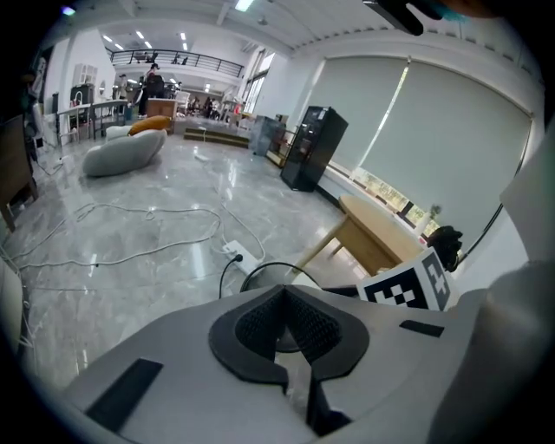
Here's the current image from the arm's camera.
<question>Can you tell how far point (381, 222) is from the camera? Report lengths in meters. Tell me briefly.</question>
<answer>It's roughly 0.468 m from the lens.</answer>
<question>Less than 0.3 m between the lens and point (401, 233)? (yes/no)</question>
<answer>No.</answer>
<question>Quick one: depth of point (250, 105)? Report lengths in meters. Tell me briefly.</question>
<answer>About 4.318 m from the camera.</answer>
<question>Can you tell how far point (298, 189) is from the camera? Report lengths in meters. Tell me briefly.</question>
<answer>Depth: 1.686 m.</answer>
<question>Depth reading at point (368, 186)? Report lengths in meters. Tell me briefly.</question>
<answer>I'd estimate 1.582 m.</answer>
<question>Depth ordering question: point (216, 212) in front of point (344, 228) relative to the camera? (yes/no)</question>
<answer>No.</answer>
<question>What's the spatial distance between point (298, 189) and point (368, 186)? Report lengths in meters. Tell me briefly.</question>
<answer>It comes to 0.983 m.</answer>
